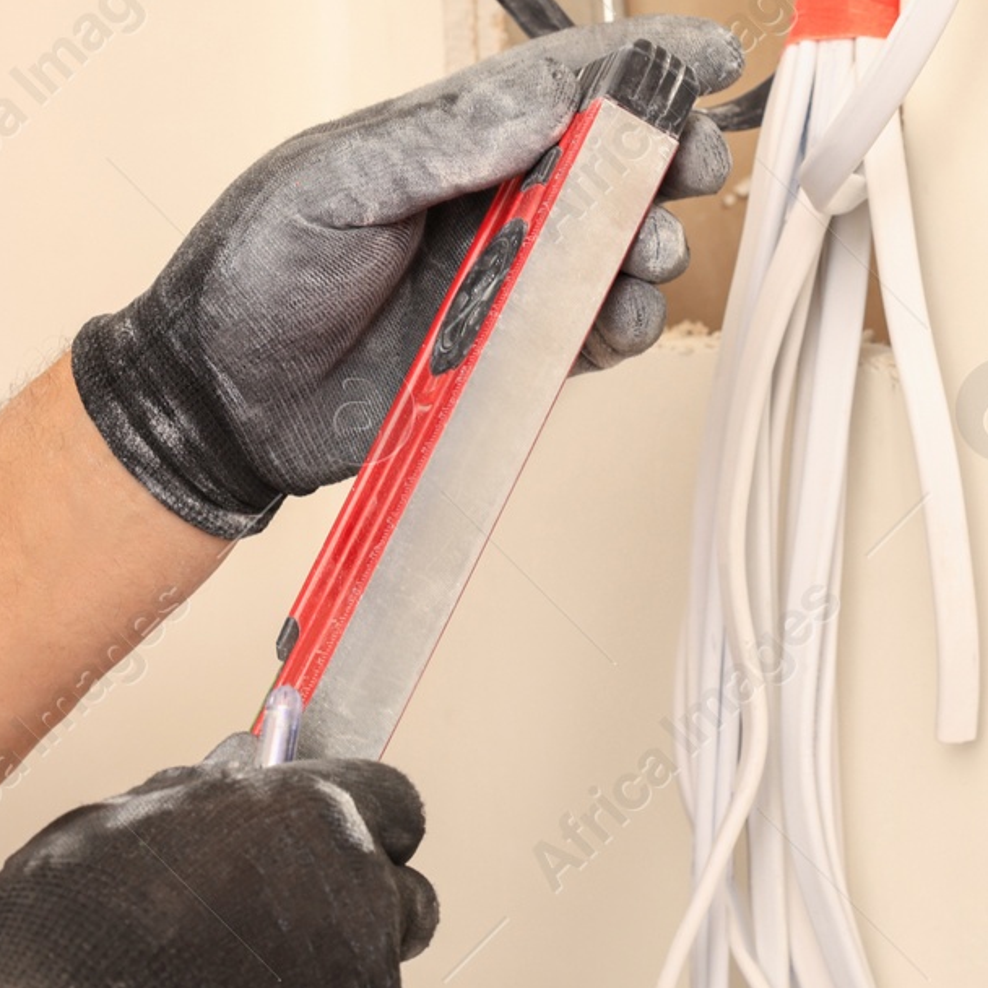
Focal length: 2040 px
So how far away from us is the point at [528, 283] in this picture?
~49.4 cm
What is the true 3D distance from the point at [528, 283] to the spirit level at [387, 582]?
~8.0 cm
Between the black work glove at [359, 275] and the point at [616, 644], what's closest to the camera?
the black work glove at [359, 275]
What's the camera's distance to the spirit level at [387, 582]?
~50.1 cm
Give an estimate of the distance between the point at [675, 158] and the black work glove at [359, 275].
~9.9 cm
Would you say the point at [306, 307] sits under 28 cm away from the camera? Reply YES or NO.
NO
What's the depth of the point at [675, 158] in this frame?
~51.7 cm
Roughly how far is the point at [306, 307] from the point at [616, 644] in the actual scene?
~18.7 cm
